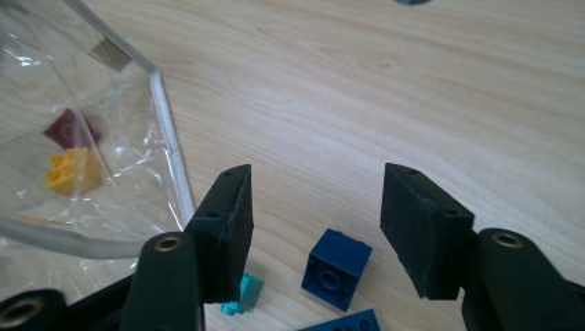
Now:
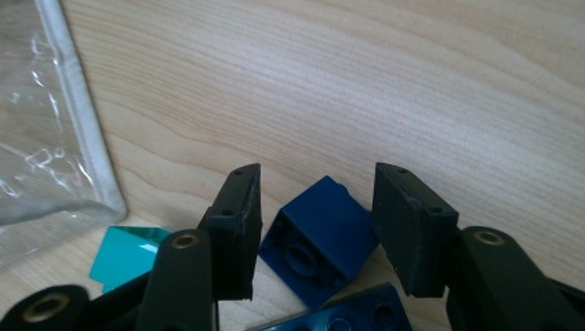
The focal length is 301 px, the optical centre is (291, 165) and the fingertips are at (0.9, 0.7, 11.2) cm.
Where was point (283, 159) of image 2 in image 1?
[308, 224]
